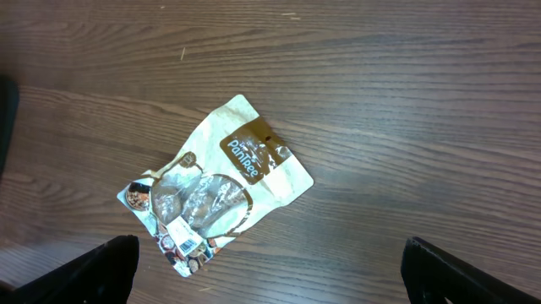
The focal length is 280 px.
The real width of the pasta packet seen at (233, 176) is roughly 14.2 cm.
The length of the pasta packet seen at (233, 176) is about 22.1 cm.
The estimated distance from the pasta packet seen at (233, 176) to the white barcode label seen at (187, 239) is 11.0 cm.
Judging from the image, the white barcode label seen at (187, 239) is about 4.9 cm long.
The camera depth at the white barcode label seen at (187, 239) is 36.8 cm.
